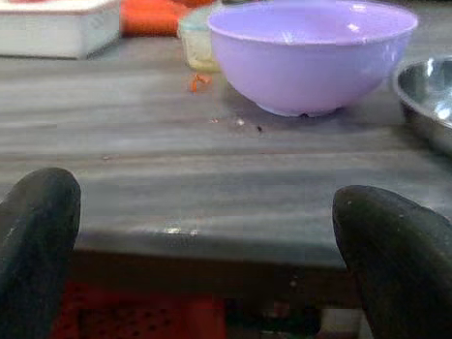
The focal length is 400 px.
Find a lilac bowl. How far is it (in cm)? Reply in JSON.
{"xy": [311, 52], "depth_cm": 22.2}
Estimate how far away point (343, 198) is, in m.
0.097
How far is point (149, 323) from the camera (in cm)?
46.0
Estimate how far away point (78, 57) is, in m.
0.449
